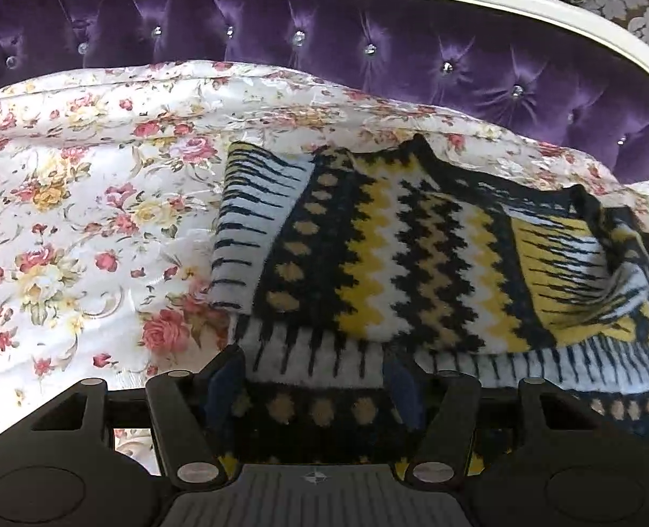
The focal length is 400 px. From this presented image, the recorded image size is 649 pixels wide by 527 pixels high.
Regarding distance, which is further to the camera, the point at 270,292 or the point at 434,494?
the point at 270,292

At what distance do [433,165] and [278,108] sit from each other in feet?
0.48

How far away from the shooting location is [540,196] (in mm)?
318

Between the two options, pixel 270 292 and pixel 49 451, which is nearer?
pixel 49 451

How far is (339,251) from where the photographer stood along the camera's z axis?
7.84 inches

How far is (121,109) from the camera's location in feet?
1.04

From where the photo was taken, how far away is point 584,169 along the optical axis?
1.359 ft

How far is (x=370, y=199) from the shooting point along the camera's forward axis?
23.6cm

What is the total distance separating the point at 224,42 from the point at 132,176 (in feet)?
0.99

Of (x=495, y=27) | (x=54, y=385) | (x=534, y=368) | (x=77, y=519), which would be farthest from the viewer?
(x=495, y=27)

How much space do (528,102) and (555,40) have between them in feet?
0.32

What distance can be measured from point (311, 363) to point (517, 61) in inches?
17.91

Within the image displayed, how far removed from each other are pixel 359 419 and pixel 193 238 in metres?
0.14

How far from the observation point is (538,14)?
0.38m

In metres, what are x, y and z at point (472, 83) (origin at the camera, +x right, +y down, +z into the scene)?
(0.184, -0.222, 0.434)

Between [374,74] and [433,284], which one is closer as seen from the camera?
[433,284]

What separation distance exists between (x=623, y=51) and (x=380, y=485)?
0.61 m

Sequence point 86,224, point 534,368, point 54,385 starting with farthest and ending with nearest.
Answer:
point 86,224 > point 534,368 > point 54,385

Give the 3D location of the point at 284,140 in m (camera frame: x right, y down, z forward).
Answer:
(-0.030, -0.095, 0.295)

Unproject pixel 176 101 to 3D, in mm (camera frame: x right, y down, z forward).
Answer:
(-137, -151, 332)

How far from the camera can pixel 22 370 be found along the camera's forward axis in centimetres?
14.4

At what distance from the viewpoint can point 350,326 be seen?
170 millimetres

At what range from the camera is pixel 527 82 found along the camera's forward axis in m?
0.42
